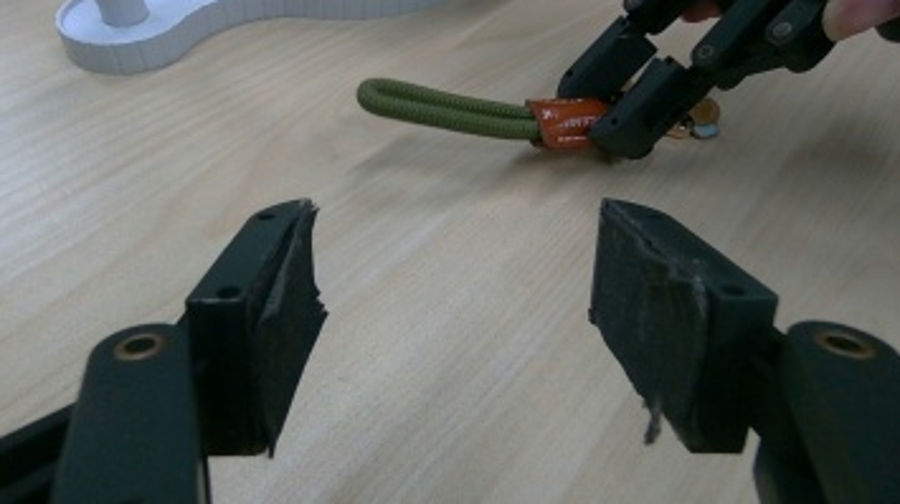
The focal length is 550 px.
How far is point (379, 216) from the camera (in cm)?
19.9
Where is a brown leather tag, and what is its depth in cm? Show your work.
Position in the image: (569, 117)
Opposite edges: (569, 100), (569, 148)
Span in pixels = 148 - 100 = 48 px
Real span ~ 1.9 cm
Depth = focal length * real span / span in pixels = 550 * 1.9 / 48 = 21.8 cm
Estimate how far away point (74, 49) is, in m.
0.242
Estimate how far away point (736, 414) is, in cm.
7.2
